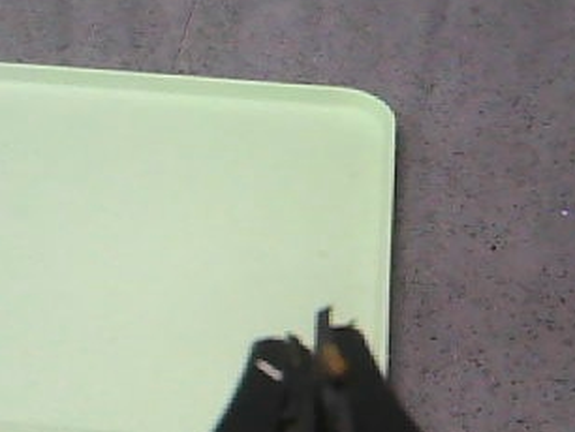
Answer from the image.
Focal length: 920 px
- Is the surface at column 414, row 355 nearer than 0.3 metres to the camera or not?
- no
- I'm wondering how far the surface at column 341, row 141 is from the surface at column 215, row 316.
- 0.147 metres
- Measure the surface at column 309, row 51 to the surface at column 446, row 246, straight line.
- 0.199 metres
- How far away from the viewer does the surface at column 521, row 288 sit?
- 0.434 metres
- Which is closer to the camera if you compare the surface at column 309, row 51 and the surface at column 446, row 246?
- the surface at column 446, row 246
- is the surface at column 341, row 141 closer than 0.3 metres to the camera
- no
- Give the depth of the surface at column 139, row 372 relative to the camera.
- 0.393 metres
